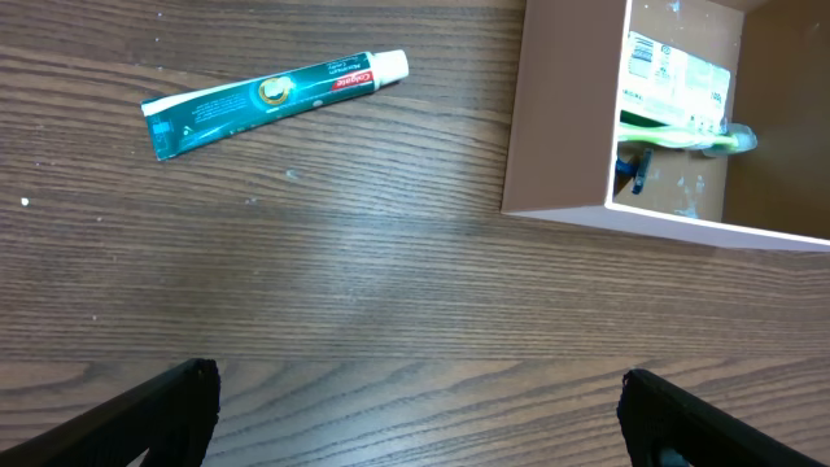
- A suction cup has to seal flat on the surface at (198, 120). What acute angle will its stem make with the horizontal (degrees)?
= 81
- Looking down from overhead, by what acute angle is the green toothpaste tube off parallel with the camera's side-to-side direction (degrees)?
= 18
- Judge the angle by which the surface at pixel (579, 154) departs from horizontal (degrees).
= 90
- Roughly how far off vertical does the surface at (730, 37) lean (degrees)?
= 89
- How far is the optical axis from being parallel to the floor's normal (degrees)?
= 14
